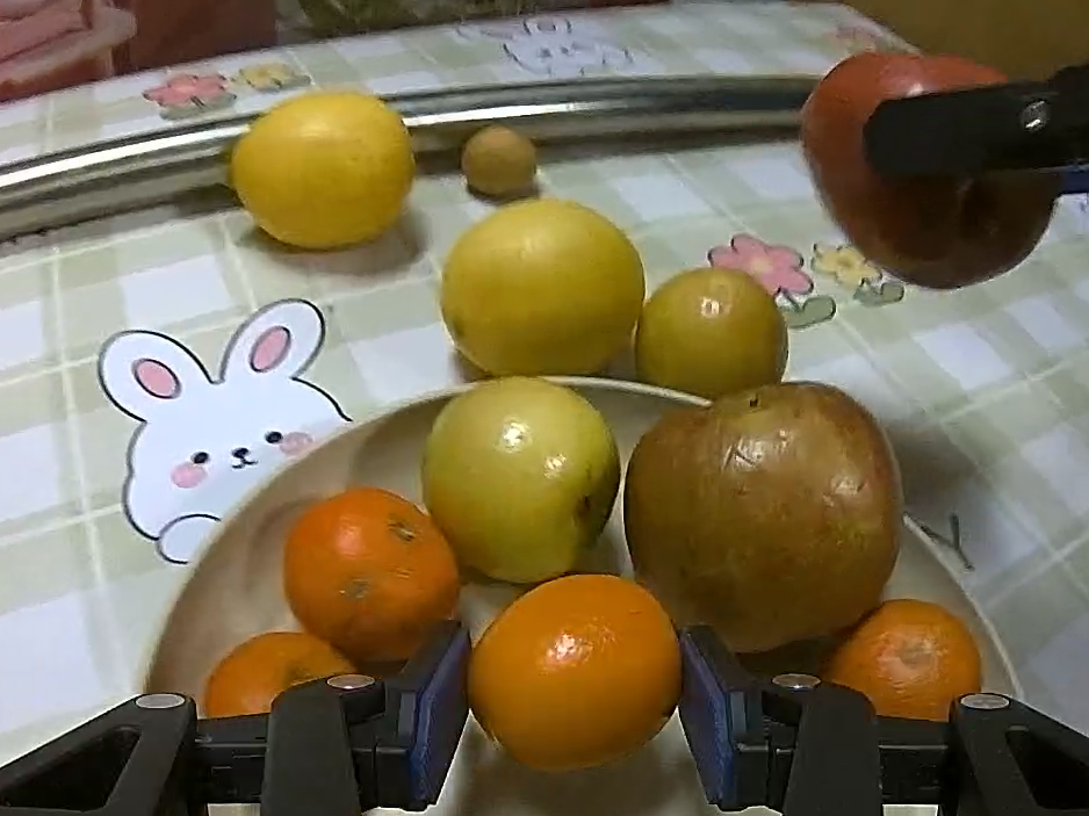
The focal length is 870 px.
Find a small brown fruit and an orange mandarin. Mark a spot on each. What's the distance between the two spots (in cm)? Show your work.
Small brown fruit: at (499, 161), depth ≈ 31.5 cm
Orange mandarin: at (572, 671), depth ≈ 13.3 cm
Gap in the image plane ≈ 14.3 cm
Depth gap = 31.5 − 13.3 = 18.2 cm
Distance = √(gap in the image plane² + depth gap²) = √(14.3² + 18.2²) = 23.1 cm
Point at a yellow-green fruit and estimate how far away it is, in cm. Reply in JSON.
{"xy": [521, 476], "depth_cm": 18.1}
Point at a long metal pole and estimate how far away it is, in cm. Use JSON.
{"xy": [4, 183], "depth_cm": 25.3}
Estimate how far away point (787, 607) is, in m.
0.174
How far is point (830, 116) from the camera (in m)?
0.180
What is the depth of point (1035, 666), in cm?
21.7
